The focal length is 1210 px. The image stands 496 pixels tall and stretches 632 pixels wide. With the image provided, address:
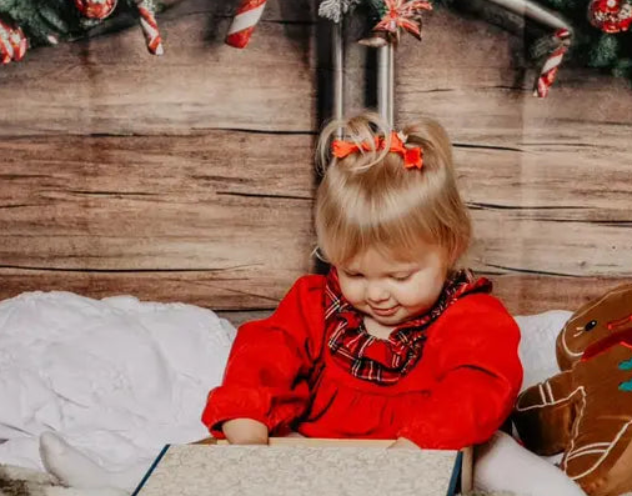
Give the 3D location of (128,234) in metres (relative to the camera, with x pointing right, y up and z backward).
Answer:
(-0.40, 0.03, -2.61)

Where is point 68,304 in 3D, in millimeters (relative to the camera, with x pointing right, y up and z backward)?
(-493, -113, -2412)

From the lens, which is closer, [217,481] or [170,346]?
[217,481]

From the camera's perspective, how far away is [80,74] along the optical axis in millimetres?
2552

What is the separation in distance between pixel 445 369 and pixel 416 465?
0.92 feet

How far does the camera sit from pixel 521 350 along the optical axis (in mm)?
2273

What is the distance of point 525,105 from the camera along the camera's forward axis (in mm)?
2530

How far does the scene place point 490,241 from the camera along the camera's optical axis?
8.47 ft

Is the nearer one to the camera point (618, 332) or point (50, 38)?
point (618, 332)

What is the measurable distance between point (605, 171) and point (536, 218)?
0.57 ft

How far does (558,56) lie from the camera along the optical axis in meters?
2.50

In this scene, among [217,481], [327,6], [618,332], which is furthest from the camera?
[327,6]

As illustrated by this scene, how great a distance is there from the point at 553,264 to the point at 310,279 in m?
0.71

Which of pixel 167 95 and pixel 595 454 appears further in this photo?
pixel 167 95

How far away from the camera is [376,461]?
5.35 ft

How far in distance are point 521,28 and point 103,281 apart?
1036 mm

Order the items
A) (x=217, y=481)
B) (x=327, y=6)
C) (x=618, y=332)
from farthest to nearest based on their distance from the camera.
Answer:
(x=327, y=6) > (x=618, y=332) > (x=217, y=481)

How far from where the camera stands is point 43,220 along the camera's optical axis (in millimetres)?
2603

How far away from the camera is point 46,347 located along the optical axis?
2.29 metres

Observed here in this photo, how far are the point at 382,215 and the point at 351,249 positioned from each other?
0.08m

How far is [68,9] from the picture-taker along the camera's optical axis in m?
2.51

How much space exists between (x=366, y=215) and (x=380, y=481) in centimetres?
44

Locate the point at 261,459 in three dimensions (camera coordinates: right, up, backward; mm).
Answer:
(-75, -292, -1659)
